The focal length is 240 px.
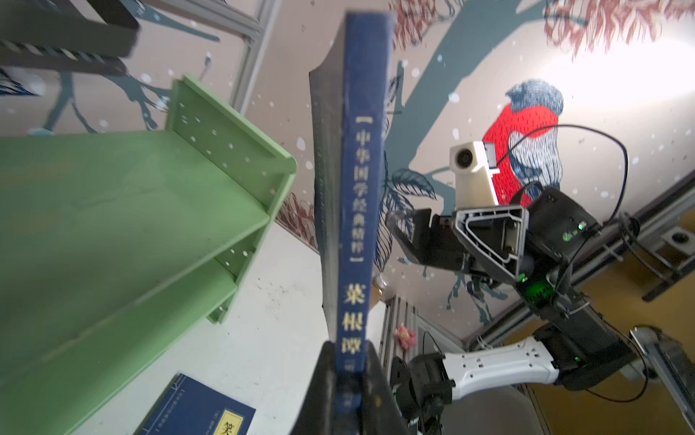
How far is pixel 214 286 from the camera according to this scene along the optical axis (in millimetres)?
384

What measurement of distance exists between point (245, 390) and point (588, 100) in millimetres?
835

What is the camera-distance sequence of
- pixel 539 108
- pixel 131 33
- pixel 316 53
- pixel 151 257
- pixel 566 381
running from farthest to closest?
pixel 316 53 > pixel 539 108 > pixel 566 381 > pixel 131 33 > pixel 151 257

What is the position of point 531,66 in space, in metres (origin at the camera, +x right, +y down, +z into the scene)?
(0.381, -0.279, 0.500)

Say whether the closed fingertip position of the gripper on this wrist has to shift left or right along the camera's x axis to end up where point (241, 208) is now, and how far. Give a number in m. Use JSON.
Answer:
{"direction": "left", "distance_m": 0.135}

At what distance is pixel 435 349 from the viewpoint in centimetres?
73.9

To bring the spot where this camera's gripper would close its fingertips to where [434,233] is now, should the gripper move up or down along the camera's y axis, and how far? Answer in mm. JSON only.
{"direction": "up", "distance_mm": 25}

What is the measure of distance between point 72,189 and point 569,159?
0.821 m

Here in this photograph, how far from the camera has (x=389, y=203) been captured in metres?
0.703

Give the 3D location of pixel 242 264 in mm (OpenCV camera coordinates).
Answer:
(-169, 80, 397)

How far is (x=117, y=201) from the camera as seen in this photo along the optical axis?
23.1cm

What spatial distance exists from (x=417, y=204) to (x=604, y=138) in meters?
0.408

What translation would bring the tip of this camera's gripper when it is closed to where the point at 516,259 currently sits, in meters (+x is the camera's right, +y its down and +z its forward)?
(0.149, -0.012, 0.119)

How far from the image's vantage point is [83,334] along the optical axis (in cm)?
15.6

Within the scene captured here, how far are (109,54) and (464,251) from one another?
440 mm

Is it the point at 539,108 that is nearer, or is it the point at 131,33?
the point at 131,33

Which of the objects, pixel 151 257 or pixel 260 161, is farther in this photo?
pixel 260 161

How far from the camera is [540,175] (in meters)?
0.576

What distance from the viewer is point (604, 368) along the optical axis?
15.46 inches

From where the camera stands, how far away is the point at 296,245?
741mm

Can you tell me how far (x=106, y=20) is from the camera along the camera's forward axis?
280mm

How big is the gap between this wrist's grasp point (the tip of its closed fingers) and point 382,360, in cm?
60.8

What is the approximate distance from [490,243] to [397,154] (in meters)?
0.450

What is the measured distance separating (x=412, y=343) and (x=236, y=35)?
877mm

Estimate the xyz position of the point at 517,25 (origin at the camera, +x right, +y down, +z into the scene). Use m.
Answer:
(0.340, -0.347, 0.483)

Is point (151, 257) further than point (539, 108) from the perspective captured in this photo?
No

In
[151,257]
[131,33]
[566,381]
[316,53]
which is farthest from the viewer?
[316,53]
